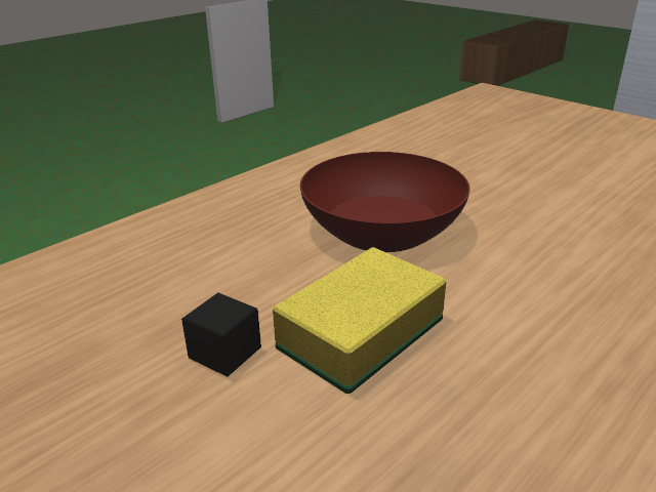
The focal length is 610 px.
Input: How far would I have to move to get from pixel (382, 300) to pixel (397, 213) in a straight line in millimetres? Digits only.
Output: 192
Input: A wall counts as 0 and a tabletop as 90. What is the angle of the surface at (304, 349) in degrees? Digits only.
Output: 0
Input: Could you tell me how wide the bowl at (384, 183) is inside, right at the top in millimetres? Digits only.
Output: 155
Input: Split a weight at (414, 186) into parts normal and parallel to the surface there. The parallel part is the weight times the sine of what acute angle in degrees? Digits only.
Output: 51
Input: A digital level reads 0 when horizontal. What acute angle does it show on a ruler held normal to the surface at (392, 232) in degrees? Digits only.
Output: 20
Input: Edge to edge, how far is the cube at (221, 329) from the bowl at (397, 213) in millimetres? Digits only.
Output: 127
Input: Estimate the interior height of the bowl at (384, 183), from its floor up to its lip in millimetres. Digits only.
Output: 40
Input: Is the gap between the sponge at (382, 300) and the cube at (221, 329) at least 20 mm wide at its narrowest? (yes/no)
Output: No
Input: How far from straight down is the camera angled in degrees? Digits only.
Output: 59
